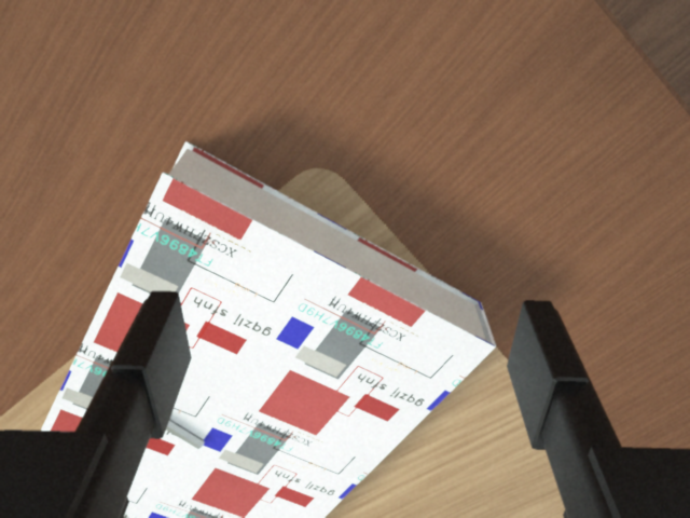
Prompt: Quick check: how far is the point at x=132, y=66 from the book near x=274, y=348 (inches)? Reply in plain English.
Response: My estimate is 4.7 inches.

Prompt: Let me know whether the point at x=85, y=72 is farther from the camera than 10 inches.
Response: No

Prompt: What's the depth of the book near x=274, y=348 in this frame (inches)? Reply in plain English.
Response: About 8.9 inches.

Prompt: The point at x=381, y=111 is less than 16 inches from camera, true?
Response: Yes

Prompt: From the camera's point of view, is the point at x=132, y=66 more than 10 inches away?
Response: No

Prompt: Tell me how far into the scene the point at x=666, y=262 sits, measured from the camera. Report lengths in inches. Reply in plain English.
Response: Roughly 9.4 inches.

